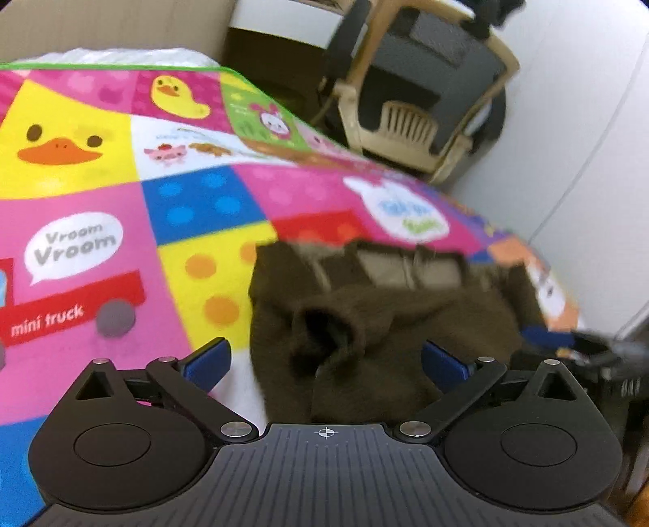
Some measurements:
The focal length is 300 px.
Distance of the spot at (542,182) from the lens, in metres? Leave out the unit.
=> 0.670
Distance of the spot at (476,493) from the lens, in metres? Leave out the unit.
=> 0.040
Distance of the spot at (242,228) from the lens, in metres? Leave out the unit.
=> 0.233
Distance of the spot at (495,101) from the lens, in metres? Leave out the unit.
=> 0.762
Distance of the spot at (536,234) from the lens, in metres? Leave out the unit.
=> 0.692
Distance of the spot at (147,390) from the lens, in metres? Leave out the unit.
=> 0.078
